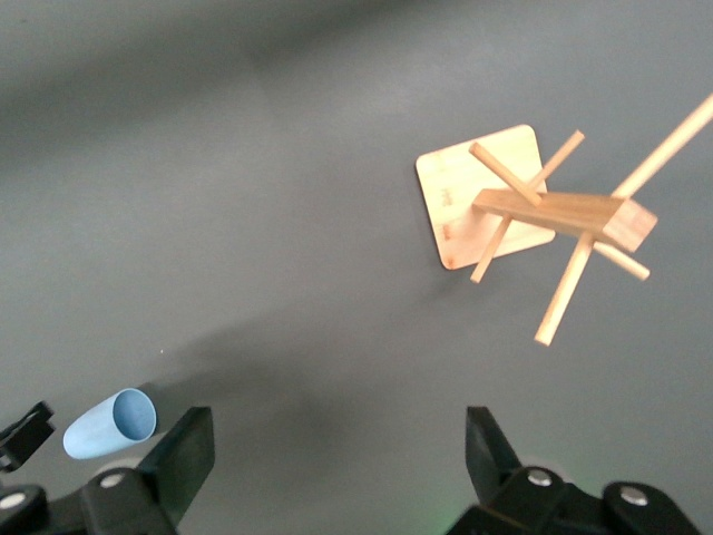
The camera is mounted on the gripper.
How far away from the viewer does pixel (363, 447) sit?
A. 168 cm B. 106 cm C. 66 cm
C
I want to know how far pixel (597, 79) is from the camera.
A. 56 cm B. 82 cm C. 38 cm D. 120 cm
A
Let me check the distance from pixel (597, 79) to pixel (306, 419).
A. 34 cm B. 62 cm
B
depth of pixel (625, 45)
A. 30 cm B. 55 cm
B
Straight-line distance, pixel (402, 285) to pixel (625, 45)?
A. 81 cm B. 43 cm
B
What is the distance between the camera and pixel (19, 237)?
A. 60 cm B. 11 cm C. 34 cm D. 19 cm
A
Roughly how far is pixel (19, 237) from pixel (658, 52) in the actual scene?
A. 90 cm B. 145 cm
A
